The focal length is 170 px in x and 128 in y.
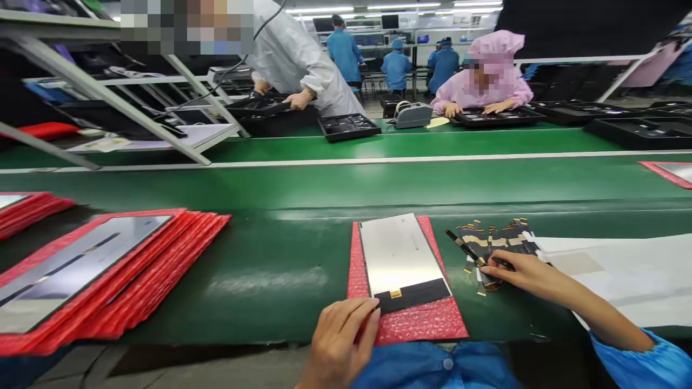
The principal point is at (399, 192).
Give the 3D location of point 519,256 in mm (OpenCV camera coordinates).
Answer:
(207, 146, 291)

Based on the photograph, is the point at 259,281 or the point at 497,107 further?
the point at 497,107

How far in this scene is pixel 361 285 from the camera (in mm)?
322

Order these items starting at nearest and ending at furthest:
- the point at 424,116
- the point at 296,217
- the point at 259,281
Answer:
the point at 259,281
the point at 296,217
the point at 424,116

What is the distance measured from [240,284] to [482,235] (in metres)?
0.54

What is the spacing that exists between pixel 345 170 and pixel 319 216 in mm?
421

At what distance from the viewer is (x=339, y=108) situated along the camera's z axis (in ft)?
3.77

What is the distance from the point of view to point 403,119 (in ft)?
3.02

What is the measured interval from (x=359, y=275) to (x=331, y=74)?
1.30m

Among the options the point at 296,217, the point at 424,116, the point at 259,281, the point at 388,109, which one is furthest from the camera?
the point at 388,109

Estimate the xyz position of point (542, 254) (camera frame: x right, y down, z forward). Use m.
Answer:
(0.310, 0.176, 0.364)

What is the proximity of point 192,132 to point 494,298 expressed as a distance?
4.180 feet

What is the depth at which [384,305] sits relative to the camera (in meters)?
0.30

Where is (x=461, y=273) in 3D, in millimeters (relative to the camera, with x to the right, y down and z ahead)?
(127, 219, 346)

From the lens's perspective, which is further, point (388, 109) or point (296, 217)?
point (388, 109)

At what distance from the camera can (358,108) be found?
1.31 m

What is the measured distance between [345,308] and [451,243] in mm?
252

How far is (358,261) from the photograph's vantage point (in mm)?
357

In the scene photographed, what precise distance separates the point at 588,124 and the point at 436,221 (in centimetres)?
117.7

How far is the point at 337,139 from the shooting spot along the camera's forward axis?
0.85 meters

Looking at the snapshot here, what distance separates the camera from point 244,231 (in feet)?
1.49

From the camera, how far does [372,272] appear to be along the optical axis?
33.8cm
